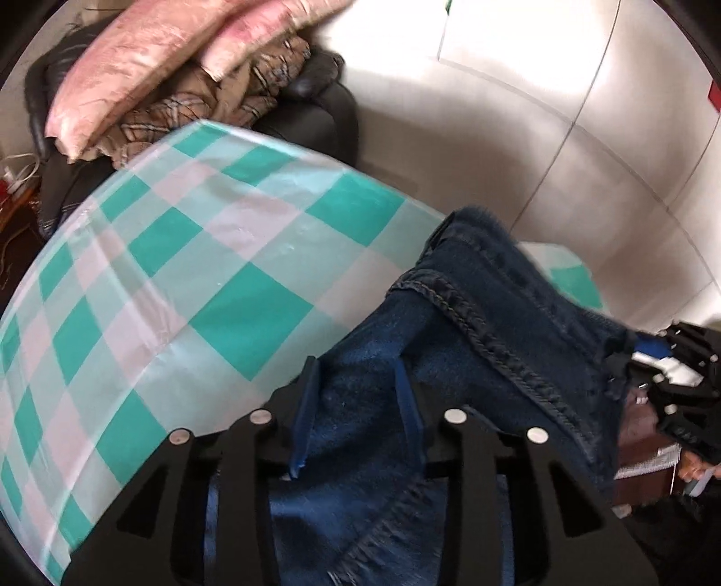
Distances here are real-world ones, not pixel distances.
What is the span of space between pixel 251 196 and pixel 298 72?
61.8 cm

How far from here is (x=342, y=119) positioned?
69.4 cm

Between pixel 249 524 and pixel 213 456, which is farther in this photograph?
pixel 213 456

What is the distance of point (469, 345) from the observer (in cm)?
11.6

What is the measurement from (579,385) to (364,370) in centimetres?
12.9

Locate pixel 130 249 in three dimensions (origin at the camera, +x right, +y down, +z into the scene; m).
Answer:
(-0.187, -0.039, 0.168)

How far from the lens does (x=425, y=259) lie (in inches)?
5.52

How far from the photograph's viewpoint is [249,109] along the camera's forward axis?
49.7cm

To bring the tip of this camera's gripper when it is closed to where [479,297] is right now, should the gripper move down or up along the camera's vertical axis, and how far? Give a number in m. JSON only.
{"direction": "up", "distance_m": 0.035}

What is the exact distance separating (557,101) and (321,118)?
63.4 cm

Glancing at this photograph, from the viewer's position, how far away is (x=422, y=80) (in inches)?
23.19

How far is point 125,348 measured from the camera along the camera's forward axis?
130 millimetres

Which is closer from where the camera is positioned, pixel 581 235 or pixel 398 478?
pixel 398 478

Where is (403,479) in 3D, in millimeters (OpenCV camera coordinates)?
(18, 74, 95)

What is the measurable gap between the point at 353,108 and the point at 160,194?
73.3 centimetres

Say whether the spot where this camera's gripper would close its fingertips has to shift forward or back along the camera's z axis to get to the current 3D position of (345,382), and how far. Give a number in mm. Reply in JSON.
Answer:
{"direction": "back", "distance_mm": 20}

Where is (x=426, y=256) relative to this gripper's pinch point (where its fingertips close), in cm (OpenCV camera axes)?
(3.6, -5.6, 1.5)

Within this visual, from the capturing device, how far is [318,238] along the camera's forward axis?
0.182 metres

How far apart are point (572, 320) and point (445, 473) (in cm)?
13.5

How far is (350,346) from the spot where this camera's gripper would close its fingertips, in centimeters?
1.9

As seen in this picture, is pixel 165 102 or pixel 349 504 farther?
pixel 165 102

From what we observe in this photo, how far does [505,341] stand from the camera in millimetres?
121

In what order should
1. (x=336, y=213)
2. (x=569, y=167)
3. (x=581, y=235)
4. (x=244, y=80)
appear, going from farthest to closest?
(x=581, y=235) → (x=569, y=167) → (x=244, y=80) → (x=336, y=213)

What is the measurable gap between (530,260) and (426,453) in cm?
13.3

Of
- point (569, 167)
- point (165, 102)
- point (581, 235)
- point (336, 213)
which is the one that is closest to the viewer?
point (336, 213)

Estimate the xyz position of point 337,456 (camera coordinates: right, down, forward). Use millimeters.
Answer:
(-9, 64, 99)

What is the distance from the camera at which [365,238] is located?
185 millimetres
